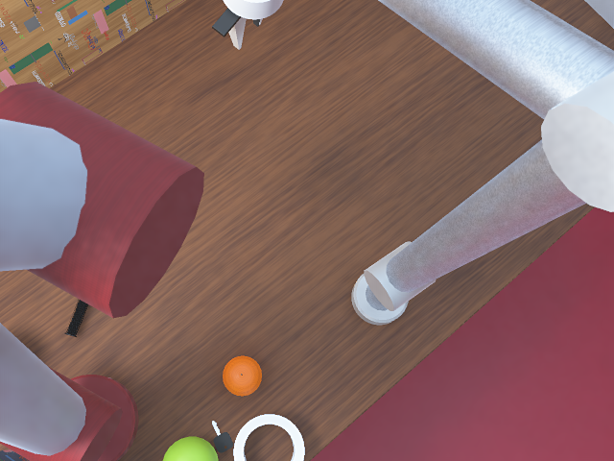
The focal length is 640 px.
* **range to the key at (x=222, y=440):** 0.98 metres
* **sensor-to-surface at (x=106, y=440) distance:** 0.85 metres
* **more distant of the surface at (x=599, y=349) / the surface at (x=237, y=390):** the surface at (x=599, y=349)
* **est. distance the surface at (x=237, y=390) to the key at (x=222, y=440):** 0.09 metres
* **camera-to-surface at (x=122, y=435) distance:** 0.95 metres
